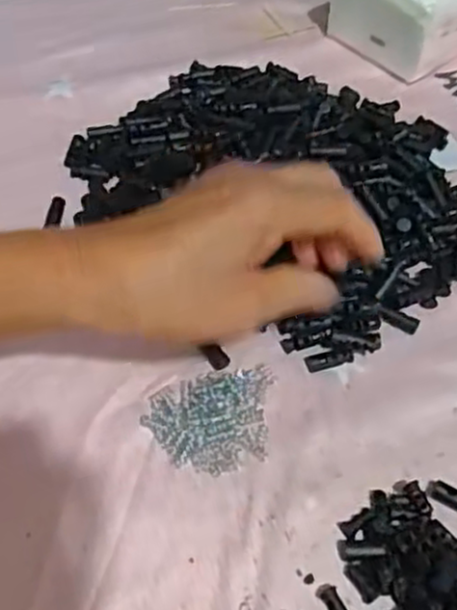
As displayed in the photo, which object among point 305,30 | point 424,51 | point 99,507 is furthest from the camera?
point 305,30

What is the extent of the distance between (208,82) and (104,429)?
26.4 cm

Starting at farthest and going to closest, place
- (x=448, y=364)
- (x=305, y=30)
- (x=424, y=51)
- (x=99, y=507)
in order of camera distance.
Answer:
(x=305, y=30)
(x=424, y=51)
(x=448, y=364)
(x=99, y=507)

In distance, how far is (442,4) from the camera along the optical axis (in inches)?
20.54

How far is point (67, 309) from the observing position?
0.30 metres

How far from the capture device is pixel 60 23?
56.0cm

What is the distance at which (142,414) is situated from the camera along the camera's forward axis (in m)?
0.36

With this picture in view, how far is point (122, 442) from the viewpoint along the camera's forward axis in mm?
355

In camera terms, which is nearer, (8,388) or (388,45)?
(8,388)

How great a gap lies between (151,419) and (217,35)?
1.095 feet

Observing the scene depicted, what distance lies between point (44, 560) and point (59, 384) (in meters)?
0.09

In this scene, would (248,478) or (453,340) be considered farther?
(453,340)

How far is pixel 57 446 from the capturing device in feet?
1.15

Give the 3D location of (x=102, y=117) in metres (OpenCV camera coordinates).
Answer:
(-0.086, -0.129, 0.490)

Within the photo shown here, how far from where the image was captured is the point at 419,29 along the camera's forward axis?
1.669 feet

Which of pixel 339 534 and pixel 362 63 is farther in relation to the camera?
pixel 362 63

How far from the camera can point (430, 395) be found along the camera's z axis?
385 millimetres

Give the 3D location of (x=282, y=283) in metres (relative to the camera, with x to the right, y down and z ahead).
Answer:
(0.024, -0.010, 0.322)

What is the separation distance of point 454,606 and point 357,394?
11.2 cm

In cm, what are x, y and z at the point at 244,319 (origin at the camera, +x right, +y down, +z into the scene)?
(0.7, 0.6, 32.1)

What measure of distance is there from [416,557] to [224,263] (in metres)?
0.15

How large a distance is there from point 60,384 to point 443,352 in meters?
0.21

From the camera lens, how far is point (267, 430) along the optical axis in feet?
1.20
